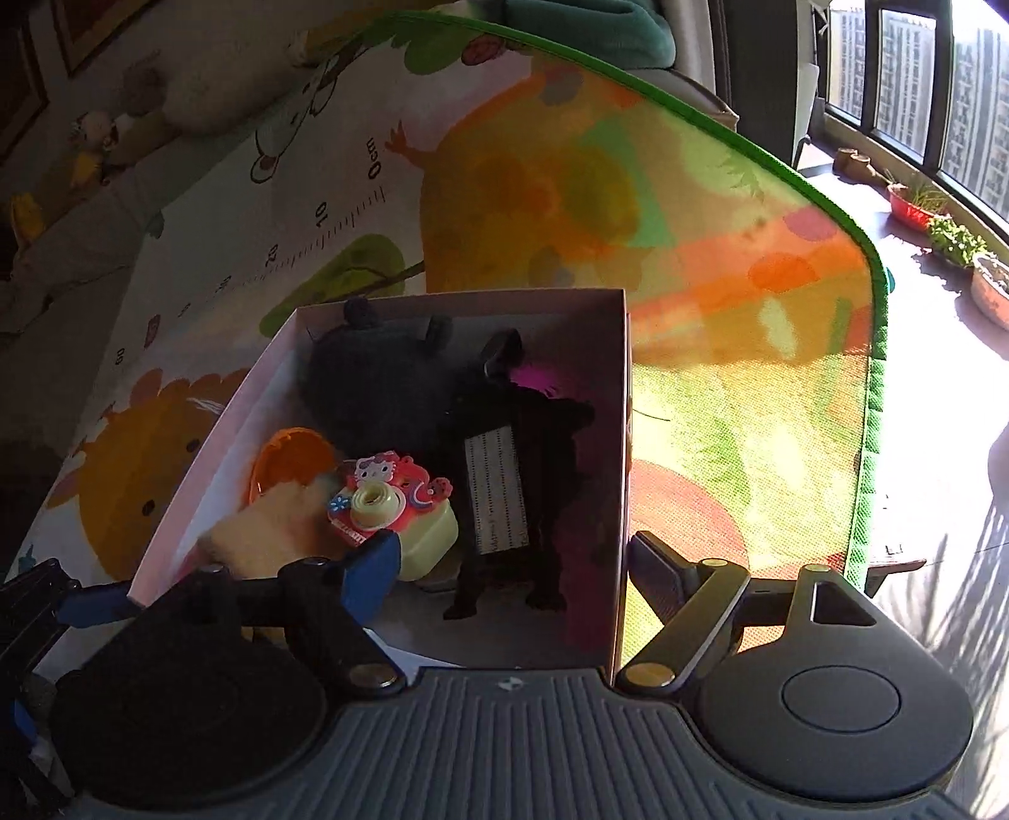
<question>Is the white label located at (499,499) the wrong answer to 'which is more to the right in this image, the white label located at (499,499) or the orange shell located at (291,467)?'</question>
<answer>no</answer>
<question>Suppose a bug flipped the camera feed horizontally. Would the orange shell located at (291,467) then show up to the left or right of the white label located at (499,499)?</question>
<answer>right</answer>
